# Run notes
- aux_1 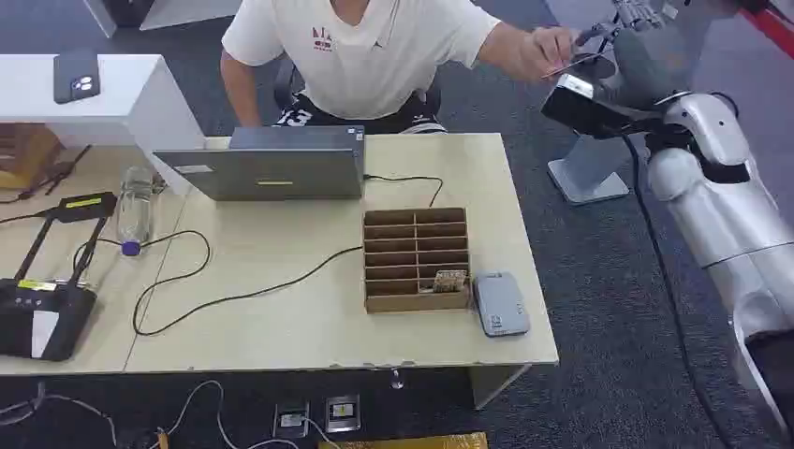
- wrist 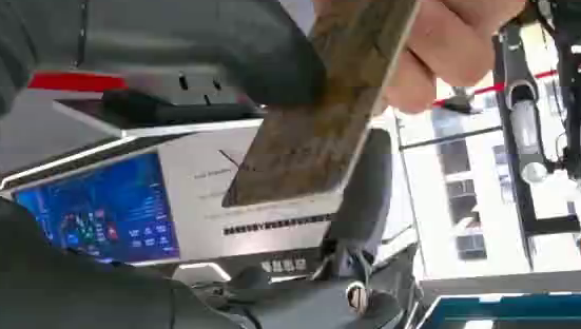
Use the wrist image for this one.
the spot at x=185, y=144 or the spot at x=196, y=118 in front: the spot at x=196, y=118
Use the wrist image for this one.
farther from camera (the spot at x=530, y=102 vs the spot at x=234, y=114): the spot at x=530, y=102
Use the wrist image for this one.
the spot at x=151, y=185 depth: 597 cm
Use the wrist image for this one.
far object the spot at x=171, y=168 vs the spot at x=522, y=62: the spot at x=171, y=168
